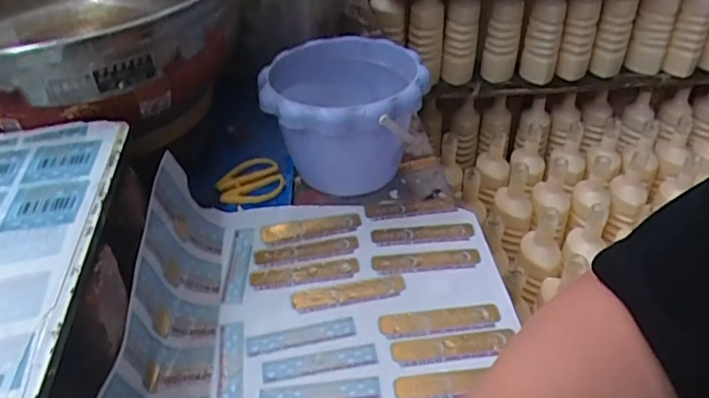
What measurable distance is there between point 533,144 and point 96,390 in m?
1.073

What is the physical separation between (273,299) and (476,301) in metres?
0.162

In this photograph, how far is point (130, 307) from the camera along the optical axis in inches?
14.76

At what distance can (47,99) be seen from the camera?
1.343 feet

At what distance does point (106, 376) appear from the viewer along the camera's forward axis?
34.3 cm

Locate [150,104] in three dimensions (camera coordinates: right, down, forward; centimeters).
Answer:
(-16.1, -7.4, 44.7)

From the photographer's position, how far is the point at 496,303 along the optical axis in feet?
1.466

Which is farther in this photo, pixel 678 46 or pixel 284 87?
pixel 678 46

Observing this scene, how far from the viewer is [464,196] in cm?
111.1

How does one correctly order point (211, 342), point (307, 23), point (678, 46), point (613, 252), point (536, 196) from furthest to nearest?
point (678, 46), point (536, 196), point (307, 23), point (211, 342), point (613, 252)

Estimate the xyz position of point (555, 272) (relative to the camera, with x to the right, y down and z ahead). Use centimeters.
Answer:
(34.8, 12.8, 98.5)

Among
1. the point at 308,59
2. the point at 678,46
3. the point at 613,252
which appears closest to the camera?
the point at 613,252

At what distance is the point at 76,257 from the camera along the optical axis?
0.320 metres

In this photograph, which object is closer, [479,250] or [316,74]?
[479,250]

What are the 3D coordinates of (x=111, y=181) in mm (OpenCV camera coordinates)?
(-160, -12, 375)

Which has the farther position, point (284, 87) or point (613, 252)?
point (284, 87)

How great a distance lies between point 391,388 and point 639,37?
122.8 centimetres

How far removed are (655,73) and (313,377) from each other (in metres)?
1.268

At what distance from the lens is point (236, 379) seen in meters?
0.403

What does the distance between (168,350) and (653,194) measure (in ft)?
3.671

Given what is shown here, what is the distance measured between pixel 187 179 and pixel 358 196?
159 mm

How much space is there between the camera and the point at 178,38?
1.416 ft

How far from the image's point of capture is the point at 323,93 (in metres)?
0.610
